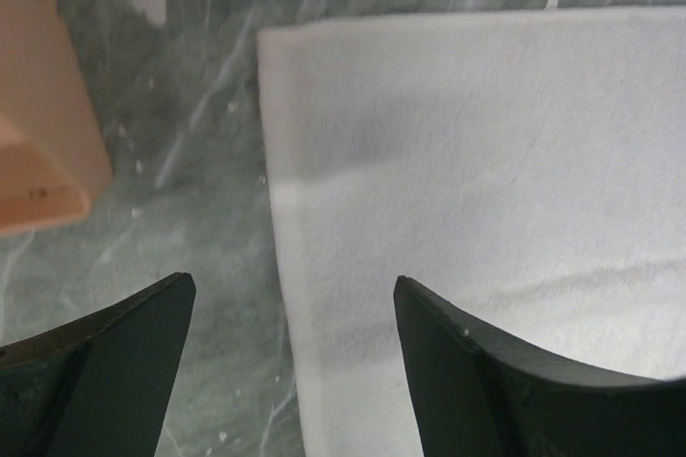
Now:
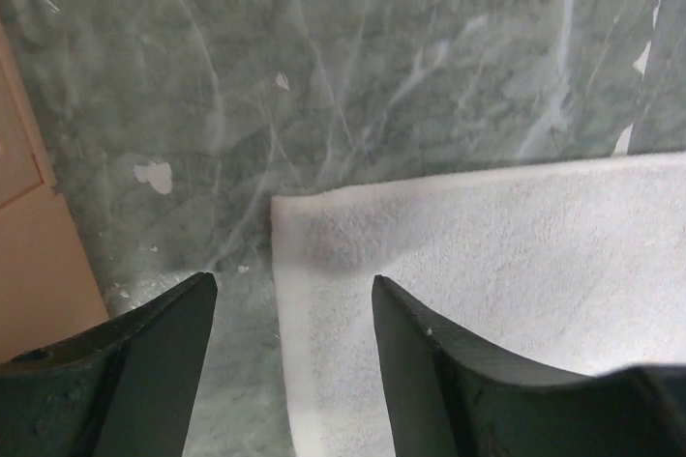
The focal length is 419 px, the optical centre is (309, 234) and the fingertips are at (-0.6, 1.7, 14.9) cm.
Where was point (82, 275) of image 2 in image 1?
[81, 107]
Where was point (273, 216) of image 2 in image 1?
[260, 50]
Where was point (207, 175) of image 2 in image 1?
[199, 6]
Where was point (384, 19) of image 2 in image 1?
out of view
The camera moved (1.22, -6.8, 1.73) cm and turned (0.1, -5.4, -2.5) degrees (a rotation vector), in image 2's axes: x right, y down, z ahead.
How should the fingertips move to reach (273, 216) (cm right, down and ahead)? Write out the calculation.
In image 1: (260, 50)
Lens distortion: small
Without the rotation = (260, 50) rotated by (-0.1, 5.4, 2.5) degrees = (308, 51)
Parallax in y = 51 - 216 = -165 px
Pixels from centre = 51 - 234 = -183 px
Depth = (focal length × move down - pixels from centre × move ahead) / parallax = (419 × (-6.8) - (-183) × 1.73) / (-165) = (-2849.2 - (-316.59)) / (-165) = -2532.61 / (-165) = 15.3 cm
Right of the camera = (x - centre x) × depth / focal length = (273 - 309) × 15.3 / 419 = -1.3 cm
Down from the camera = (y - centre y) × depth / focal length = (216 - 234) × 15.3 / 419 = -0.7 cm
Offset = (right, down, depth) - fingertips = (-1.3, -0.7, 15.3) - (-0.6, 1.7, 14.9) = (-0.7, -2.4, 0.4) cm
If I closed now, would that point be between the fingertips? no
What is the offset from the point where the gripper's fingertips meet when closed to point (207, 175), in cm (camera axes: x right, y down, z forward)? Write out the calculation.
In image 1: (199, 6)
Lens distortion: small
Without the rotation = (199, 6) rotated by (-0.1, 5.4, 2.5) degrees = (250, 8)
Parallax in y = 8 - 175 = -167 px
Pixels from centre = 8 - 234 = -226 px
Depth = (focal length × move down - pixels from centre × move ahead) / parallax = (419 × (-6.8) - (-226) × 1.73) / (-167) = (-2849.2 - (-390.98)) / (-167) = -2458.22 / (-167) = 14.7 cm
Right of the camera = (x - centre x) × depth / focal length = (207 - 309) × 14.7 / 419 = -3.6 cm
Down from the camera = (y - centre y) × depth / focal length = (175 - 234) × 14.7 / 419 = -2.1 cm
Offset = (right, down, depth) - fingertips = (-3.6, -2.1, 14.7) - (-0.6, 1.7, 14.9) = (-3.0, -3.8, -0.2) cm
If I closed now, would that point be between the fingertips? no
